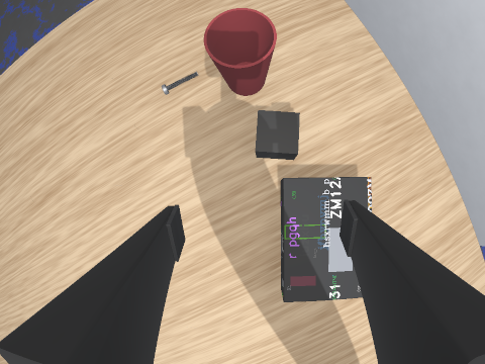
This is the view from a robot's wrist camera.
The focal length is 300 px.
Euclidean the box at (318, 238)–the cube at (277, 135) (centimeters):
12.7
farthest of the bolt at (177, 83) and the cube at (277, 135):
bolt
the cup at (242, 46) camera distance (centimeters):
36.1
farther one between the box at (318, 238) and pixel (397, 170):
pixel (397, 170)
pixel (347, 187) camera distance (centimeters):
32.5
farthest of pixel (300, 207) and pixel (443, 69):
pixel (443, 69)
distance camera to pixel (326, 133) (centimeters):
38.7
